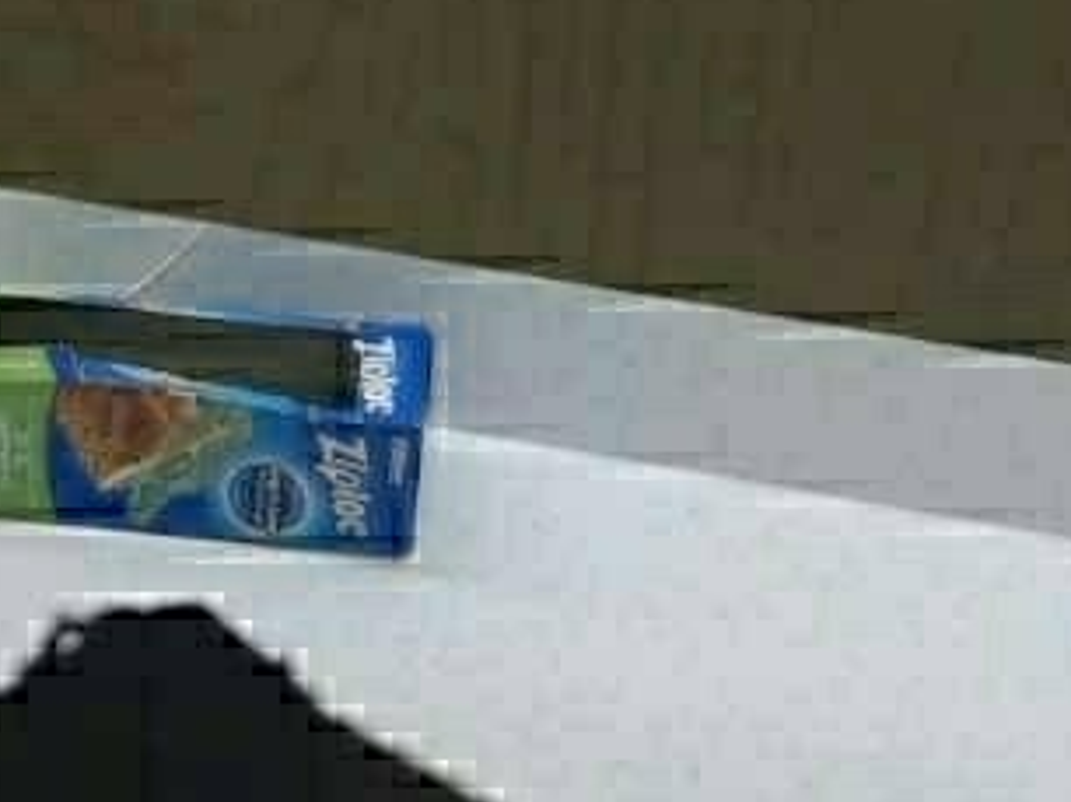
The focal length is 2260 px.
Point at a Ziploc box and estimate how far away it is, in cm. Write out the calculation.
Position in the image: (106, 415)
Edge pixels: (156, 530), (177, 310)
Size in the image = √((177 - 156)² + (530 - 310)²) = 221 px
Actual size ≈ 7.5 cm
Depth = focal length × actual size / size in the image = 2260 × 7.5 / 221 = 76.7 cm
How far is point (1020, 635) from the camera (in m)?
0.75
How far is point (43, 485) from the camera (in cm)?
76.7
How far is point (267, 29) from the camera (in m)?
0.37
